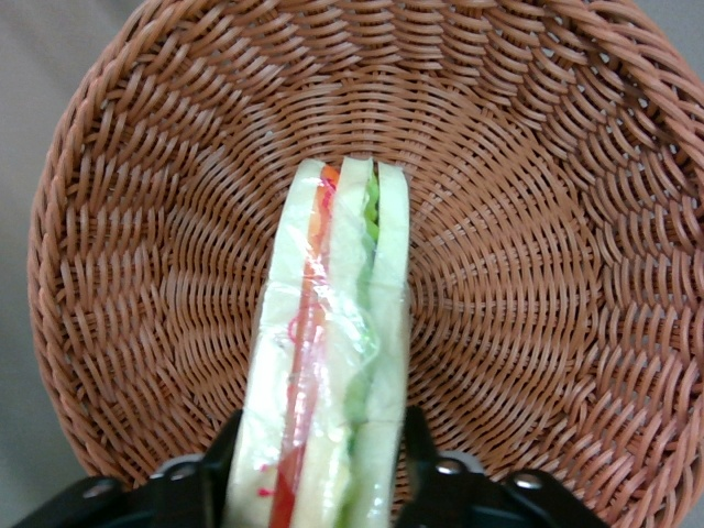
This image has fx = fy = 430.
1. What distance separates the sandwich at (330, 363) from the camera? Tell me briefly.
In this image, the depth of the sandwich at (330, 363) is roughly 13.0 cm.
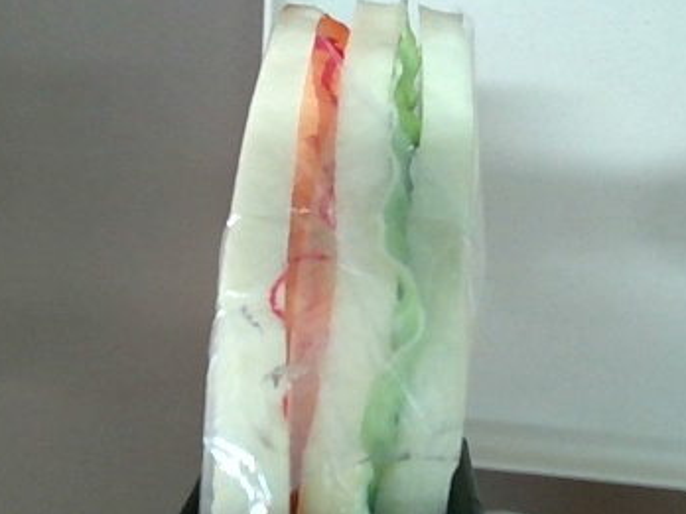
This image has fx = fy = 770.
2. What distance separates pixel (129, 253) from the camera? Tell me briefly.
In this image, the depth of pixel (129, 253) is roughly 35.0 cm.
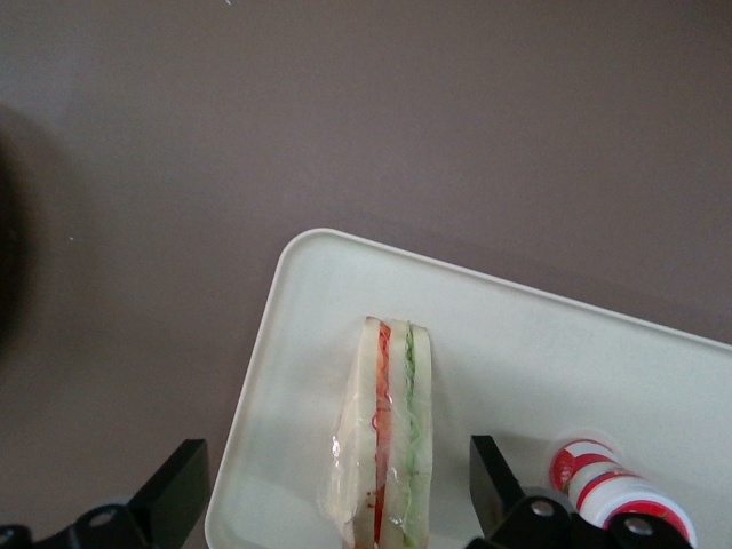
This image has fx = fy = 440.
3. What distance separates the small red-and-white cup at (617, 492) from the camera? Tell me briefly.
In this image, the depth of the small red-and-white cup at (617, 492) is roughly 23.1 cm.
